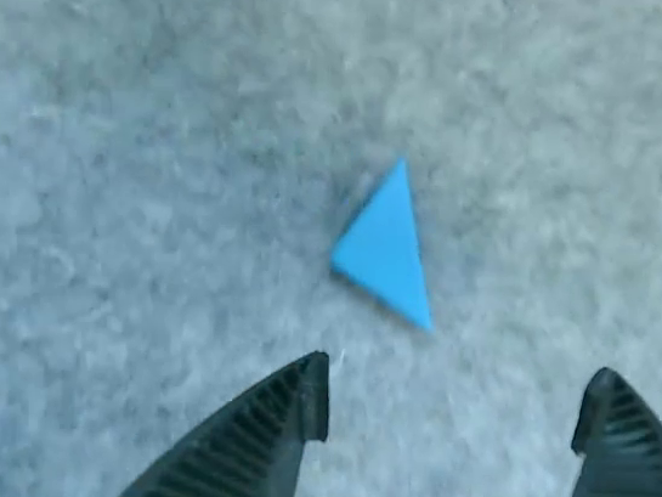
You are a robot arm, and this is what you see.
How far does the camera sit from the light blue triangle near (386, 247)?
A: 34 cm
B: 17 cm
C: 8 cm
B
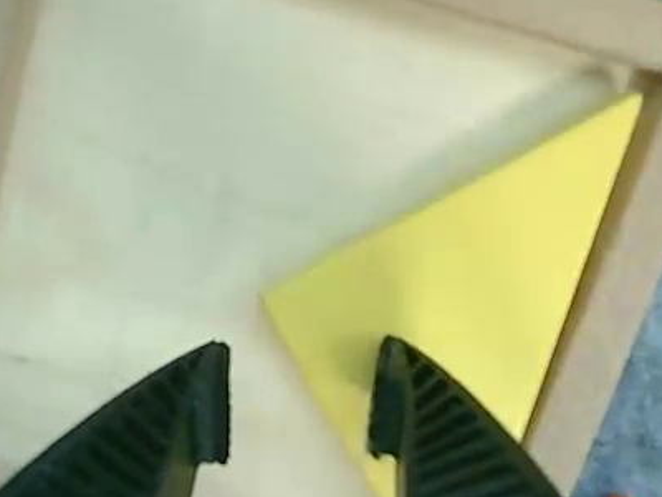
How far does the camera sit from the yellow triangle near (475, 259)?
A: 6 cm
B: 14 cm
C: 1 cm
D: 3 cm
B
